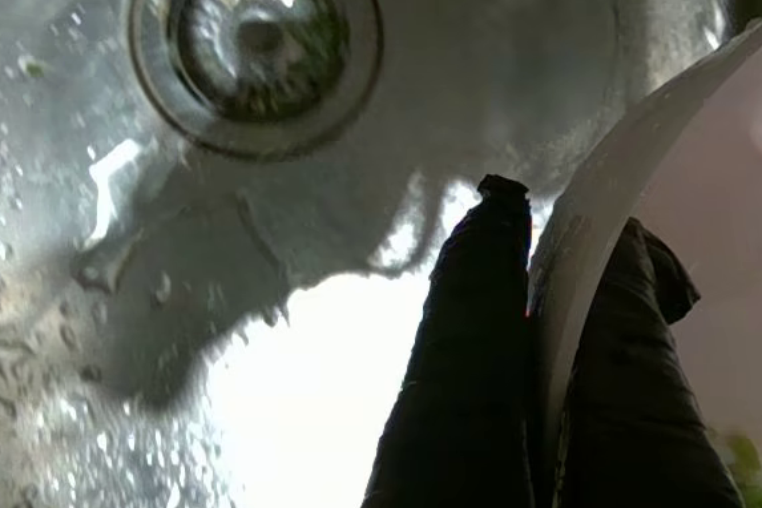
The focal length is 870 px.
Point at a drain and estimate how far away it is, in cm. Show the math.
Location: (255, 41)
Endpoints: (130, 34), (379, 34)
Size in pixels = 379 − 130 = 249 px
Physical size ≈ 11.8 cm
Distance from the camera = focal length × physical size ÷ size in pixels = 870 × 11.8 ÷ 249 = 41.2 cm
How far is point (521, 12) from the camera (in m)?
0.43
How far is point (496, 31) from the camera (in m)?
0.43
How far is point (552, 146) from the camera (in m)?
0.45
